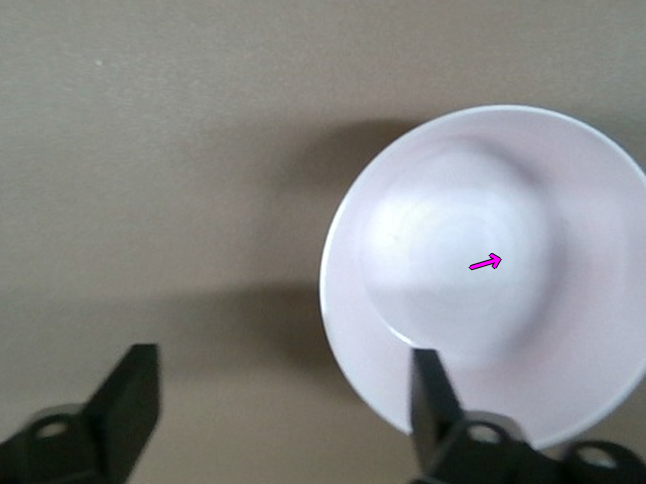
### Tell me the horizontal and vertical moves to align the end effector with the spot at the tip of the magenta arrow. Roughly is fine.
It needs 84 millimetres right and 21 millimetres up.

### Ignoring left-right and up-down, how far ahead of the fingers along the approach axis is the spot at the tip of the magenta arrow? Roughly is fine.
75 millimetres or so.

